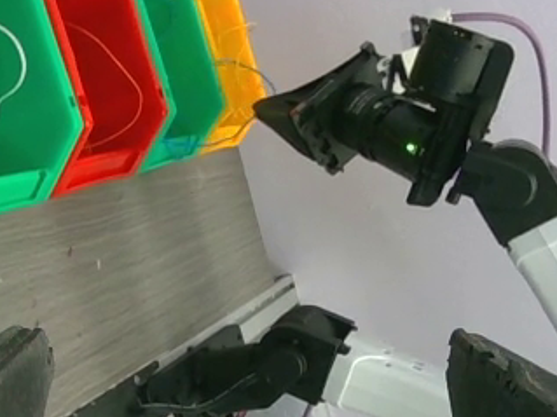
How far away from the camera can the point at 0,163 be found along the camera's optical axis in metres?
0.455

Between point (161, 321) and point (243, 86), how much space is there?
28.6 cm

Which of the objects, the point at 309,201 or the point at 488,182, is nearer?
the point at 488,182

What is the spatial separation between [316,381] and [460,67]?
27.9cm

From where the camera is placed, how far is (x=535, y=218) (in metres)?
0.500

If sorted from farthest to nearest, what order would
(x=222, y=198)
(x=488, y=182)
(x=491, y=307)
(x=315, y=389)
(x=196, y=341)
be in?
(x=491, y=307) → (x=222, y=198) → (x=196, y=341) → (x=315, y=389) → (x=488, y=182)

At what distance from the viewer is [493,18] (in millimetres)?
817

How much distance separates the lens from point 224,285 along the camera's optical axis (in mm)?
757

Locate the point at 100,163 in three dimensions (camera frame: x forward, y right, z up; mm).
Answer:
(525, -136, 34)

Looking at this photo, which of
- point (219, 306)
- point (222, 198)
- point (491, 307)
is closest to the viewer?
point (219, 306)

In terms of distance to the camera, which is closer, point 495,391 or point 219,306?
point 495,391

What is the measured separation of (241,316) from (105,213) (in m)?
0.253

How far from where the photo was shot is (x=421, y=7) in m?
0.843

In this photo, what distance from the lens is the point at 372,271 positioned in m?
0.905

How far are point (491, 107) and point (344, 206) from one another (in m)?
0.402

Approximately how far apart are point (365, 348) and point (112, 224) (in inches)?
9.59

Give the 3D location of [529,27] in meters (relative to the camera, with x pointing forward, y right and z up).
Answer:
(0.807, 0.289, 0.208)

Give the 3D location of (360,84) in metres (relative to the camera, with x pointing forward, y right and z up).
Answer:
(0.583, 0.068, 0.103)

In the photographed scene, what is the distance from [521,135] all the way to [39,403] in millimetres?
773

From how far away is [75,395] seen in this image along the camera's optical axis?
0.492 meters

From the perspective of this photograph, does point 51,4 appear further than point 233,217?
No

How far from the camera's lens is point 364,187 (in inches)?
35.01

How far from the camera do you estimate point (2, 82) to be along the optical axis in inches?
17.43
